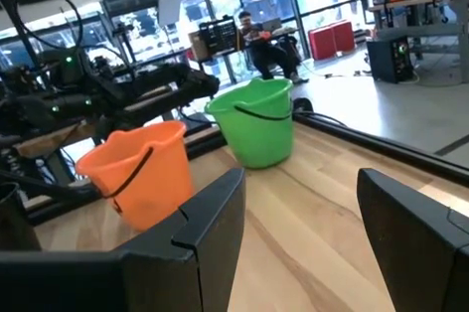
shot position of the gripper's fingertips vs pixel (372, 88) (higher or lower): Lower.
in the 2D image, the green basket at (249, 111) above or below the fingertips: Above.
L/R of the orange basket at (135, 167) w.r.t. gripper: Left.
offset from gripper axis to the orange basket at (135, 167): Left by 205 millimetres / down by 140 millimetres.
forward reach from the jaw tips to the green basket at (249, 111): 404 millimetres.
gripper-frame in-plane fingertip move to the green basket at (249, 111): Left by 61 millimetres / down by 97 millimetres.
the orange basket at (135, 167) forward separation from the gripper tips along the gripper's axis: 291 millimetres.
